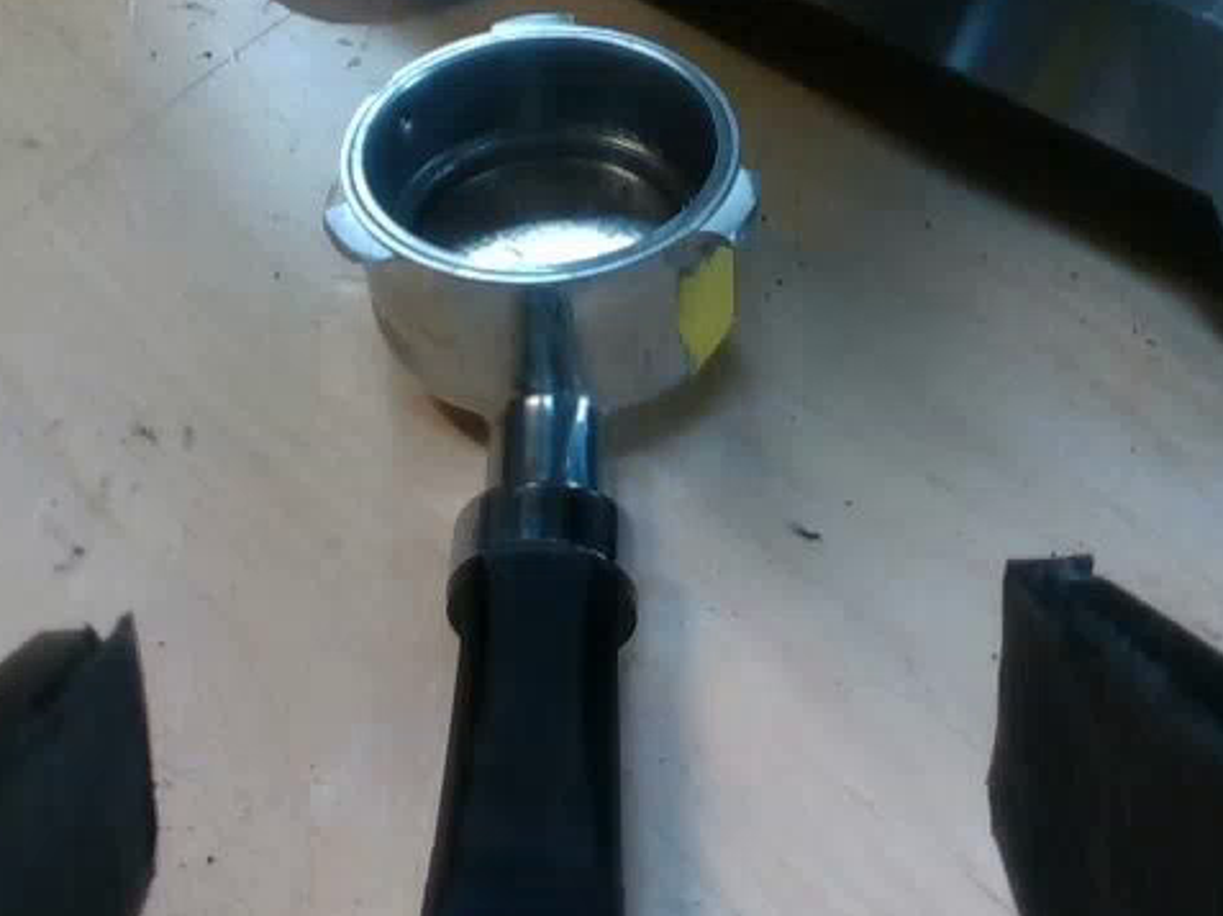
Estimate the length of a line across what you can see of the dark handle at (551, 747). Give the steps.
Actual span: about 2.0 cm
Opposite edges: (449, 745), (616, 749)
Span in the image = sqrt((616 - 449)^2 + (749 - 745)^2) = 167 px
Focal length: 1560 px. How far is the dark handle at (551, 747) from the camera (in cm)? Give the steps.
Depth = focal length * actual span / span in the image = 1560 * 2.0 / 167 = 18.7 cm
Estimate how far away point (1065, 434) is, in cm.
24.7
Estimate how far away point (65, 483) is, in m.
0.246
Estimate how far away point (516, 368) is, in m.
0.227
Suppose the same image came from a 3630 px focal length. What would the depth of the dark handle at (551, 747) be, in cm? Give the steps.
Depth = focal length * actual span / span in the image = 3630 * 2.0 / 167 = 43.5 cm
